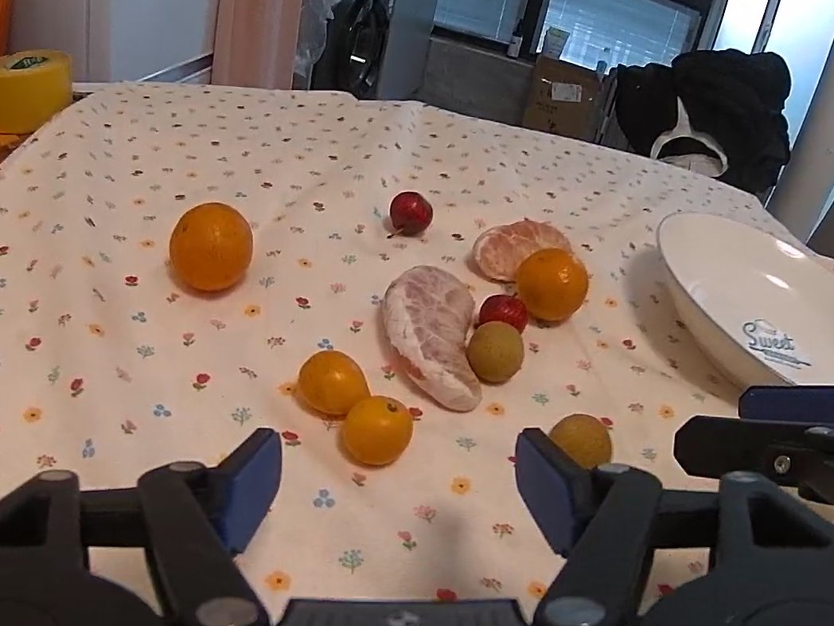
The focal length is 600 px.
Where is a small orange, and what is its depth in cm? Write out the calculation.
Position in the image: (210, 244)
Endpoints: (211, 202), (211, 291)
Apparent size = 291 - 202 = 89 px
Actual size ~ 4.1 cm
Distance from the camera = focal length * actual size / apparent size = 600 * 4.1 / 89 = 27.6 cm
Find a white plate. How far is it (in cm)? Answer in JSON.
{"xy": [772, 315], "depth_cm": 35.8}
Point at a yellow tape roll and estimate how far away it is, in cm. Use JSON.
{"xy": [25, 85], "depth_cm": 36.7}
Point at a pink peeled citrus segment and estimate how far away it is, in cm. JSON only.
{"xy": [427, 308], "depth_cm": 26.9}
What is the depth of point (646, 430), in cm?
25.2
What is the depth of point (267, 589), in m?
0.164
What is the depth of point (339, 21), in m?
1.611
